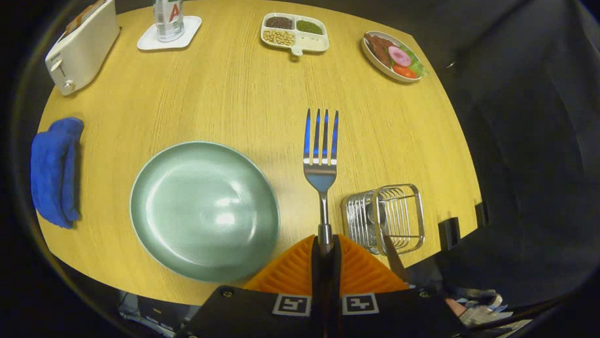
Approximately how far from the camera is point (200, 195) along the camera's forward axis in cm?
25.7

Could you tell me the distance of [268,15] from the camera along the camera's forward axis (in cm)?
38.8

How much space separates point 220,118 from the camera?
307mm

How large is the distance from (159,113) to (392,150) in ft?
1.429

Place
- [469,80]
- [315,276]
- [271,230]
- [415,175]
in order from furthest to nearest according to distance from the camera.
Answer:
[469,80]
[415,175]
[271,230]
[315,276]

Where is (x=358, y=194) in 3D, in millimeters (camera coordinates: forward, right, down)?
(306, 86, 46)

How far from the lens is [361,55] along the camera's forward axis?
0.459 m

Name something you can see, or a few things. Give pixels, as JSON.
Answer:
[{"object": "wire holder", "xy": [393, 215]}]

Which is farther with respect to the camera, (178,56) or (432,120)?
(432,120)

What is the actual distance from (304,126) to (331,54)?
25.1 cm

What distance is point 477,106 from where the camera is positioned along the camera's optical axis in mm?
619

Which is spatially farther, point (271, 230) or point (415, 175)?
point (415, 175)

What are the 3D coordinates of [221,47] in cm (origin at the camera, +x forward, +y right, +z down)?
(34.3, -17.5, -27.7)

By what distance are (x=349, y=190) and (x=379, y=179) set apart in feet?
0.228

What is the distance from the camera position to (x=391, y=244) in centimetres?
21.2

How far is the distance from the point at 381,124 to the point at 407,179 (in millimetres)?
140

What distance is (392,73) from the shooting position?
0.436 m

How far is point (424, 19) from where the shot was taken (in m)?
0.489
